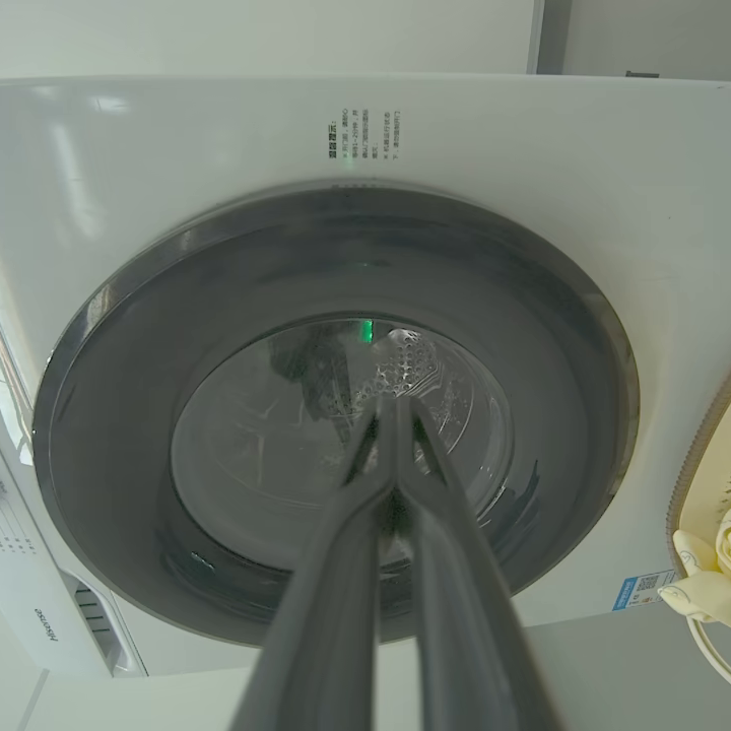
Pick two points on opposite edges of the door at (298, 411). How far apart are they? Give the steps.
Physical size ≈ 38.0 cm
Opposite edges: (36, 463), (630, 347)
Size in pixels = √((630 - 36)² + (463 - 347)²) = 605 px
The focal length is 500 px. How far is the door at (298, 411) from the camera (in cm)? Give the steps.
Depth = focal length × physical size / size in pixels = 500 × 38.0 / 605 = 31.4 cm
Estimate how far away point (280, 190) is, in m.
0.287
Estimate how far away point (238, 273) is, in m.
0.278
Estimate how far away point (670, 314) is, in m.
0.371
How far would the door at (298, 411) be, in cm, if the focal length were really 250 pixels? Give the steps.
Depth = focal length × physical size / size in pixels = 250 × 38.0 / 605 = 15.7 cm
